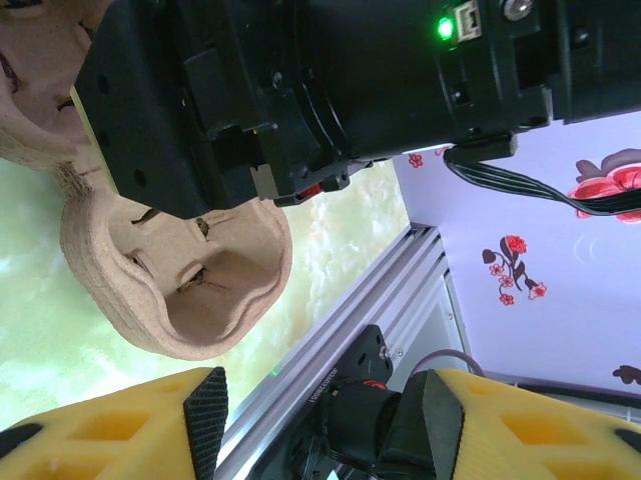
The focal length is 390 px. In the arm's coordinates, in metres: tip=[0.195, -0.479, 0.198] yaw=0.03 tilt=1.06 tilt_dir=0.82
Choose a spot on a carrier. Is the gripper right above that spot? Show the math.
Carrier: at (210, 290)
Where the gripper would land: (61, 324)
Offset right in the picture ≈ 0.061 m
Offset up in the picture ≈ 0.020 m
Picture right, in the arm's axes = (cos(yaw), sin(yaw)) = (cos(0.03), sin(0.03)) = (1.000, 0.030)
Picture up, in the arm's axes = (-sin(yaw), cos(yaw)) = (-0.030, 1.000)
Move = offset right × picture right + offset up × picture up = 0.061 × (1.000, 0.030) + 0.020 × (-0.030, 1.000) = (0.060, 0.022) m
Goal = tip + move = (0.195, -0.479) + (0.060, 0.022) = (0.255, -0.457) m
Length of the move = √(0.060² + 0.022²) = 0.064 m
Lined up (within 0.02 m)? 0.064 ≥ 0.02, so no
